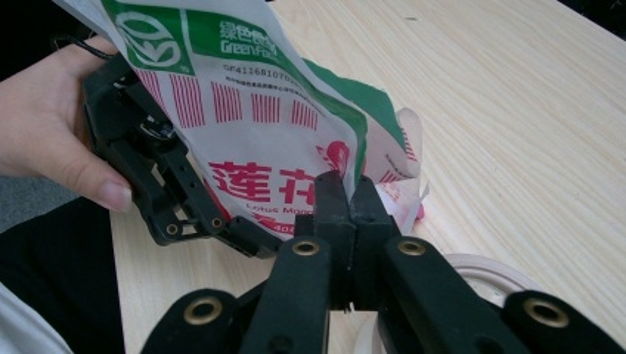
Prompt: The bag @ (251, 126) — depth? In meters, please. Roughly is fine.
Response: That's 0.11 meters.

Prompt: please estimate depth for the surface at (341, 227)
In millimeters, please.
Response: Somewhere near 79 millimeters.

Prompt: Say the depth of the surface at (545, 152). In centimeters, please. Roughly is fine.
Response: It's 29 centimeters away.

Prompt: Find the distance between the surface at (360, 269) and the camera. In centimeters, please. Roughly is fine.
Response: It's about 8 centimeters away.

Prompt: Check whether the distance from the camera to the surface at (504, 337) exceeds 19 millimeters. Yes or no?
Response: yes

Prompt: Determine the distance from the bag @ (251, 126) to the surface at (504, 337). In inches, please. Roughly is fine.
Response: It's about 4 inches.

